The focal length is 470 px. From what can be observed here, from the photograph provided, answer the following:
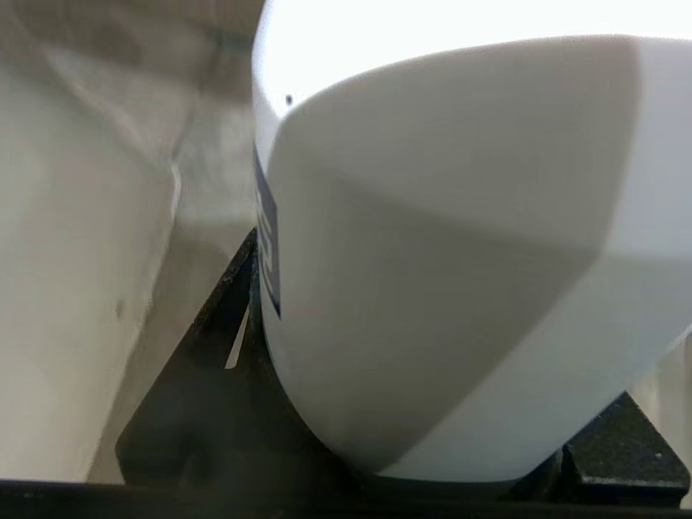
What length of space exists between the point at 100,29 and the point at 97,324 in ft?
1.07

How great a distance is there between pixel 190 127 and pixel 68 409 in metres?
0.27

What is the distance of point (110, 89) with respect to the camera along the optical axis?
43.7cm

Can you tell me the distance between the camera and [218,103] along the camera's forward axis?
453mm

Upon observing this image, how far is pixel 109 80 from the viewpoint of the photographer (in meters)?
0.44

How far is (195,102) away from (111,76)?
0.09 meters

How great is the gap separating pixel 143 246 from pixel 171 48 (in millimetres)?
232

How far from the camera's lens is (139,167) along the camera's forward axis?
35.8cm

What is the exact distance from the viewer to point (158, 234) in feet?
1.26

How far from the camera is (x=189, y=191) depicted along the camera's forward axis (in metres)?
0.41

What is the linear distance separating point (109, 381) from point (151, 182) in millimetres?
157

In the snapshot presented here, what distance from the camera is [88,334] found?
301mm

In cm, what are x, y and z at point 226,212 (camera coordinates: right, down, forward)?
(-10.7, -4.3, 41.0)

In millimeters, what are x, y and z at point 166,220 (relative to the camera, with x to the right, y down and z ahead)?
(-154, -33, 393)

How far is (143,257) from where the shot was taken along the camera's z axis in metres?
0.36

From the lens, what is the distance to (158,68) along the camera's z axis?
1.491ft

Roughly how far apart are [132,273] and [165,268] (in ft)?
0.13

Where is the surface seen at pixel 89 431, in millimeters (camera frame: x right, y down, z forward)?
(-179, 120, 316)
